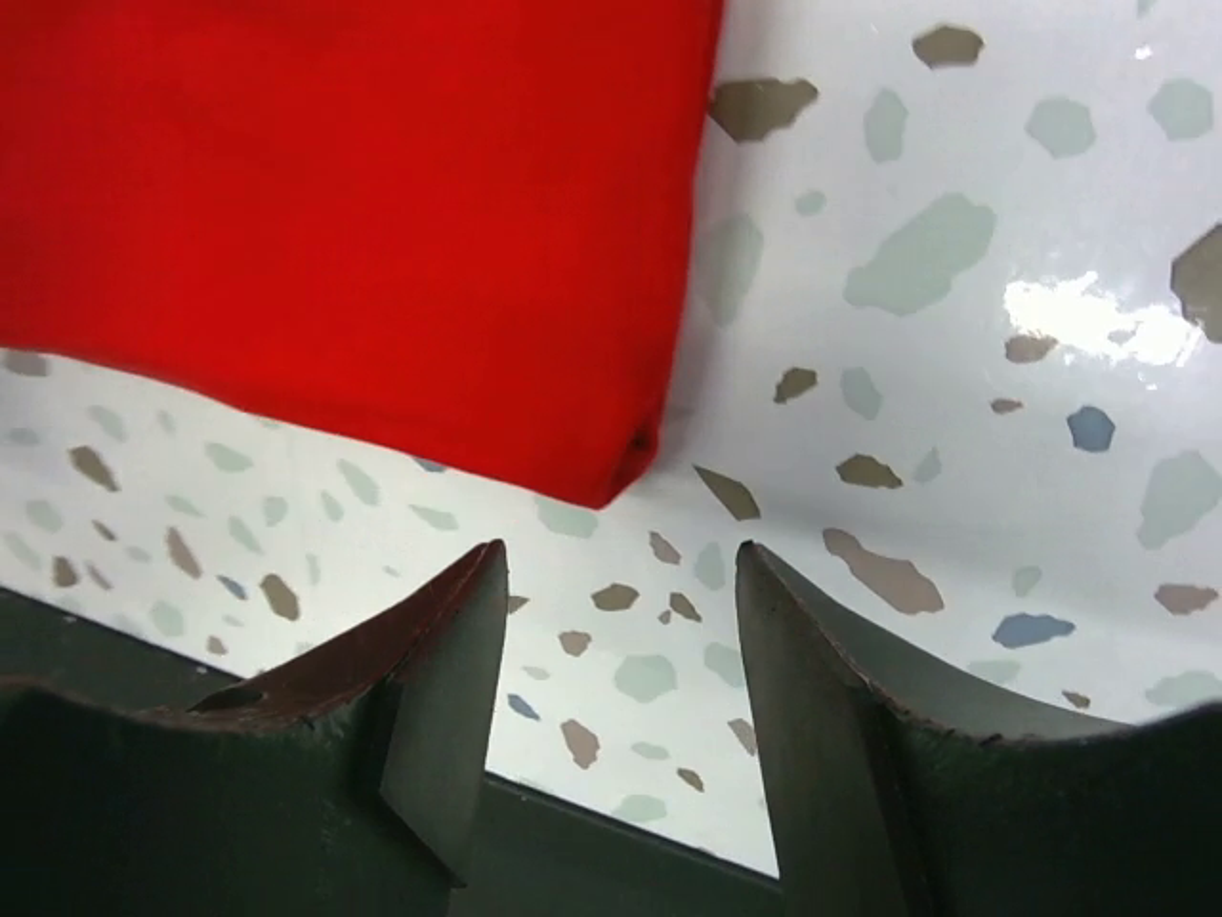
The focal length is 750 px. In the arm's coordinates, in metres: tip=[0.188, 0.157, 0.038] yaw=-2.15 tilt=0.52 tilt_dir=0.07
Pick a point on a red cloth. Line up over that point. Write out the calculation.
Red cloth: pixel (379, 220)
Spot straight below the gripper: (667, 484)
Error right in the image ≈ -0.062 m
Error up in the image ≈ 0.060 m
Image right, in the arm's axes = (cos(yaw), sin(yaw)) = (cos(-2.15), sin(-2.15)) = (-0.547, -0.837)
Image up, in the arm's axes = (-sin(yaw), cos(yaw)) = (0.837, -0.547)
Move = error right * image right + error up * image up = -0.062 * (-0.547, -0.837) + 0.060 * (0.837, -0.547) = (0.084, 0.019) m
New position = tip + move = (0.188, 0.157) + (0.084, 0.019) = (0.272, 0.176) m
Distance to move = sqrt(0.084^2 + 0.019^2) = 0.086 m
Lined up already (within 0.02 m)? 0.086 >= 0.02, so no
